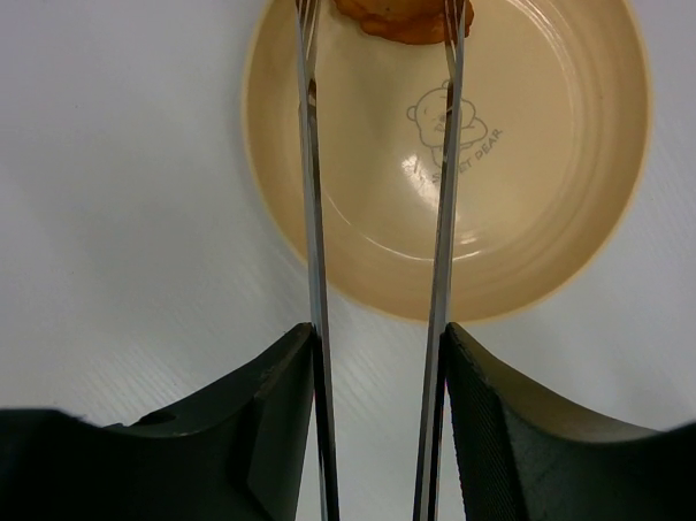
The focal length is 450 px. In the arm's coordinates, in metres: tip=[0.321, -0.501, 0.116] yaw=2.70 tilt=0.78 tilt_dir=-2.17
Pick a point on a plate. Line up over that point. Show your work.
Plate: pixel (558, 98)
Spot straight below the gripper: (355, 301)
Error right in the image ≈ 0.110 m
Error up in the image ≈ 0.104 m
Image right, in the arm's axes = (cos(yaw), sin(yaw)) = (cos(2.70), sin(2.70)) = (-0.904, 0.427)
Image up, in the arm's axes = (-sin(yaw), cos(yaw)) = (-0.427, -0.904)
Move = error right * image right + error up * image up = 0.110 * (-0.904, 0.427) + 0.104 * (-0.427, -0.904) = (-0.144, -0.047) m
Target = tip + move = (0.321, -0.501) + (-0.144, -0.047) = (0.177, -0.548) m
Distance to move = sqrt((-0.144)^2 + (-0.047)^2) = 0.151 m
Lined up to begin with (within 0.02 m)? 0.151 >= 0.02, so no
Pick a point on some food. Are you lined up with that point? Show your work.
Food: pixel (410, 22)
Spot straight below the gripper: (355, 301)
Error right in the image ≈ 0.026 m
Error up in the image ≈ 0.132 m
Image right, in the arm's axes = (cos(yaw), sin(yaw)) = (cos(2.70), sin(2.70)) = (-0.904, 0.427)
Image up, in the arm's axes = (-sin(yaw), cos(yaw)) = (-0.427, -0.904)
Move = error right * image right + error up * image up = 0.026 * (-0.904, 0.427) + 0.132 * (-0.427, -0.904) = (-0.080, -0.108) m
Target = tip + move = (0.321, -0.501) + (-0.080, -0.108) = (0.241, -0.609) m
Distance to move = sqrt((-0.080)^2 + (-0.108)^2) = 0.134 m
Lined up (within 0.02 m)? 0.134 >= 0.02, so no
